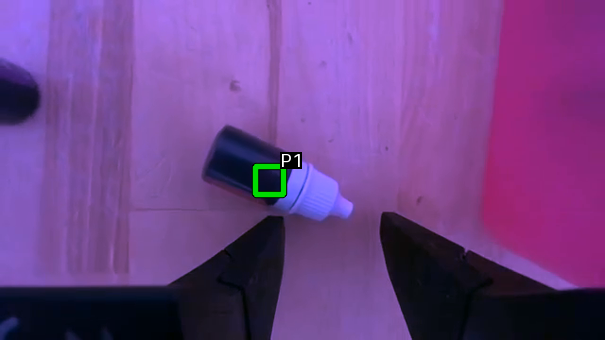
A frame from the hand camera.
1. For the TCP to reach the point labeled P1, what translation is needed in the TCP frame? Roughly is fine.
left by 2cm, up by 3cm, back by 3cm
